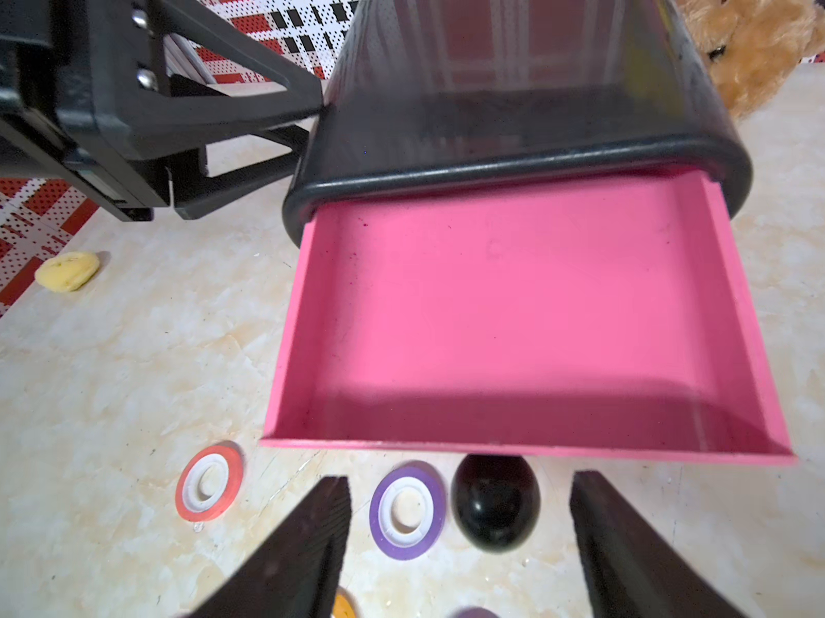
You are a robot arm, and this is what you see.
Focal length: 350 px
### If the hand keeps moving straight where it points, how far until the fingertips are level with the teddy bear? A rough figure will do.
299 millimetres

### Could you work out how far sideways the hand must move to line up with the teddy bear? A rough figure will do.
Right: 252 millimetres

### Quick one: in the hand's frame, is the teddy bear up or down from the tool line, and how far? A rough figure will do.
Up: 146 millimetres

